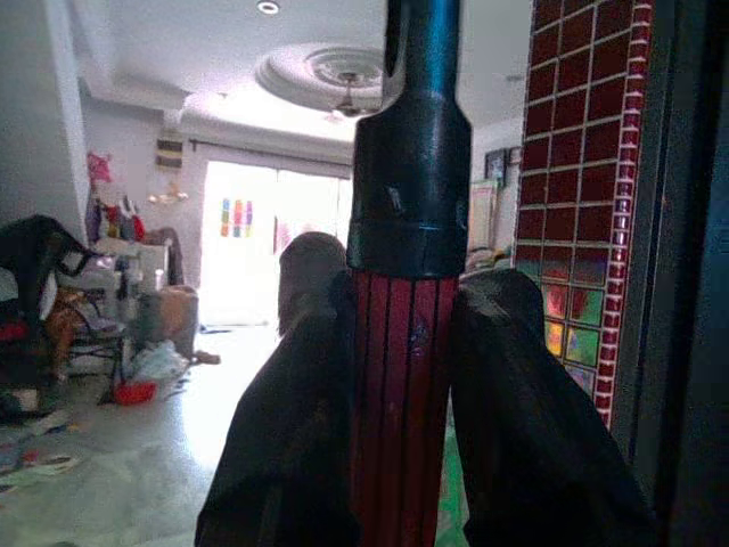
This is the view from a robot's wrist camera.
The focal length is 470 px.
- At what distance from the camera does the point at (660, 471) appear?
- 0.552 m.
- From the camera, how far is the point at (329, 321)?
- 0.073 m.
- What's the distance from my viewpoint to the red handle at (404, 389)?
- 0.088 m.
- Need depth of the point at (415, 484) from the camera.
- 0.092 m.
